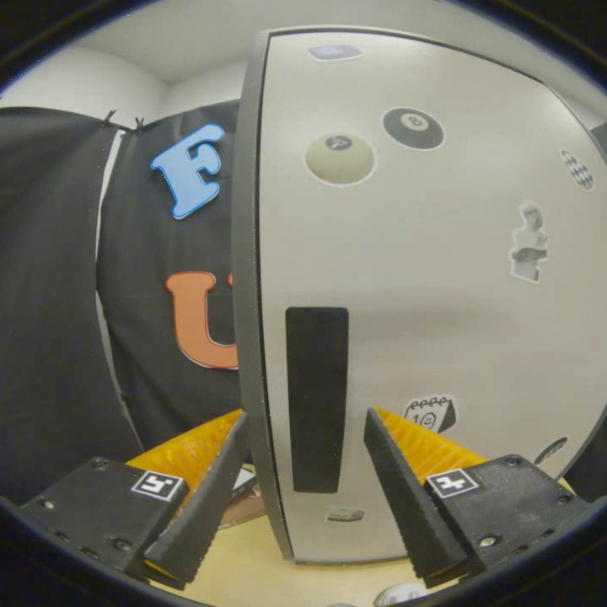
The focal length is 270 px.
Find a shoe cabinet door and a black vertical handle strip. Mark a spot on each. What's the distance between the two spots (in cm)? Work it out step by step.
Shoe cabinet door: pixel (451, 320), depth ≈ 15.4 cm
Black vertical handle strip: pixel (316, 396), depth ≈ 19.3 cm
Offset across the image ≈ 10.7 cm
Depth offset = 19.3 - 15.4 = 3.9 cm
Straight-line distance = sqrt(offset across the image^2 + depth offset^2) = sqrt(10.7^2 + 3.9^2) = 11.4 cm
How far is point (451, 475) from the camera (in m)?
0.063
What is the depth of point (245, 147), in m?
0.163
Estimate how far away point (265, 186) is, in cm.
16.6
